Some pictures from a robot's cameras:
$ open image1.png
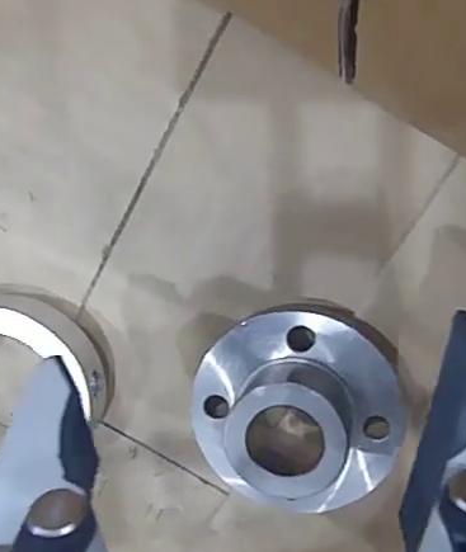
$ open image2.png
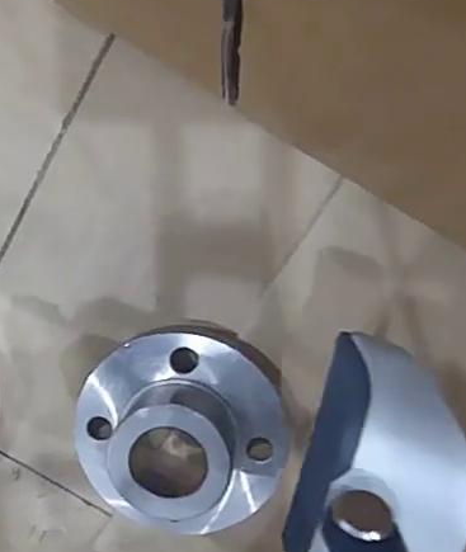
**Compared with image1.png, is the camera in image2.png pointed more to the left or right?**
Right.

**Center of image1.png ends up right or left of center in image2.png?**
Left.

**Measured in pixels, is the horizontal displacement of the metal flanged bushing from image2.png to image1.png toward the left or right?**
Right.

